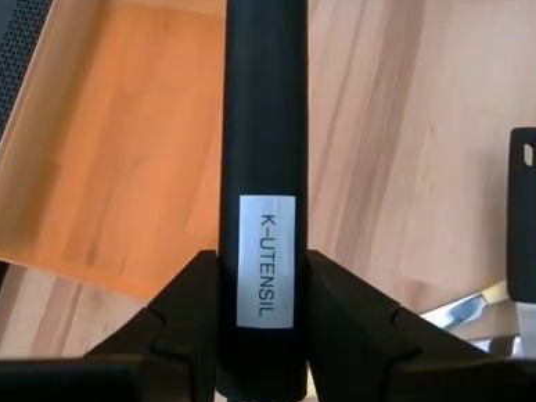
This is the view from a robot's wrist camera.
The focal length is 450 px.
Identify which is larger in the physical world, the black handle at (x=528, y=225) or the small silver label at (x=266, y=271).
The black handle.

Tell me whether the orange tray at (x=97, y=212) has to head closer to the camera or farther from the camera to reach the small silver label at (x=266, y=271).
Closer.

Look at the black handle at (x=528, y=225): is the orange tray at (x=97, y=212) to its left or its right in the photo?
Left.

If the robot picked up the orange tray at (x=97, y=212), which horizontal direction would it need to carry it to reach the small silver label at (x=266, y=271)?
Right.

